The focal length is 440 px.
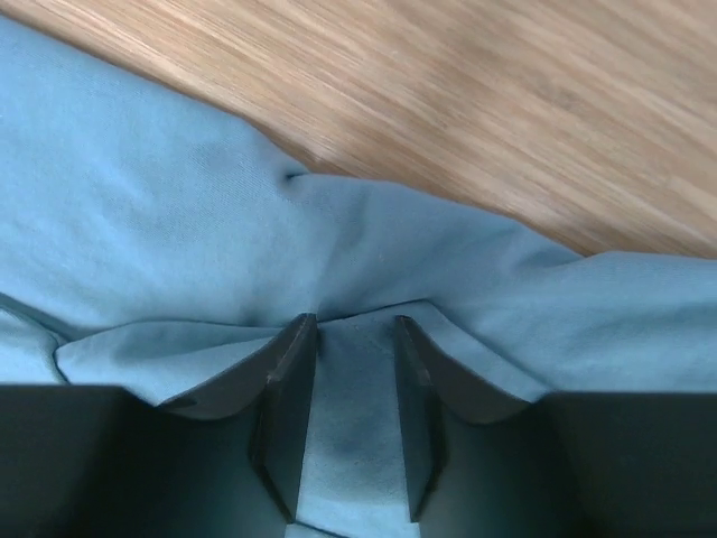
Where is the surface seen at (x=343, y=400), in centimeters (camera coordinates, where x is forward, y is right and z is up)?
(16.3, -0.6, -4.9)

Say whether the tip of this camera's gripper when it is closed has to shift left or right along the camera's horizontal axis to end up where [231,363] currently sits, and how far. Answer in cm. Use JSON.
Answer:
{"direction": "left", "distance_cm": 4.4}

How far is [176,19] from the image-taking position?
14.1cm

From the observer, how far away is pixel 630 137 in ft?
0.45

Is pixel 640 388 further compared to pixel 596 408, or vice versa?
pixel 640 388

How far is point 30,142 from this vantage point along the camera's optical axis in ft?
0.53

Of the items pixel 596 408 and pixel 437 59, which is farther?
pixel 437 59

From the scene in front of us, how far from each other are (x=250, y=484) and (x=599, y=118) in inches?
5.52

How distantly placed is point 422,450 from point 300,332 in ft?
0.18

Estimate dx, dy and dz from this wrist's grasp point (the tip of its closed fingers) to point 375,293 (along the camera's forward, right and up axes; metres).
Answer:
(0.000, 0.008, 0.010)

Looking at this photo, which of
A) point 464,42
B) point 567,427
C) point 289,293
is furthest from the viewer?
point 289,293

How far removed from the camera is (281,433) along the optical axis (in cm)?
8.1

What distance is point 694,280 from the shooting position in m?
0.14

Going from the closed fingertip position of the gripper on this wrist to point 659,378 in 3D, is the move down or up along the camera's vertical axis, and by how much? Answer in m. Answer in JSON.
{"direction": "down", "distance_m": 0.019}

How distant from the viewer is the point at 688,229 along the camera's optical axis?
0.14m

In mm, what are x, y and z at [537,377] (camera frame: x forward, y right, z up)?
(156, 63, -39)

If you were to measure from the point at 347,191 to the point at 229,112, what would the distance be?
0.05m

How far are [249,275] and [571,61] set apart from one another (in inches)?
4.88

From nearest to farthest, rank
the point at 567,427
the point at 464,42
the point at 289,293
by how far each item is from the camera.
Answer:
the point at 567,427
the point at 464,42
the point at 289,293

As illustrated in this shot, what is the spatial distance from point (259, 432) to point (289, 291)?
8.8cm

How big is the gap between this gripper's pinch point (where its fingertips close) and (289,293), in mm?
24

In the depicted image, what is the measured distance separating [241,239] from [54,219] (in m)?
0.08

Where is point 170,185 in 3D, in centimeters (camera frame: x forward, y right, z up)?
(15.6, -6.8, 3.0)

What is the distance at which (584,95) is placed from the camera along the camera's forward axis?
134mm

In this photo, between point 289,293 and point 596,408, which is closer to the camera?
point 596,408

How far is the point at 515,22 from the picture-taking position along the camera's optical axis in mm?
130

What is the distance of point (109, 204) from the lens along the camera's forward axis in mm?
166
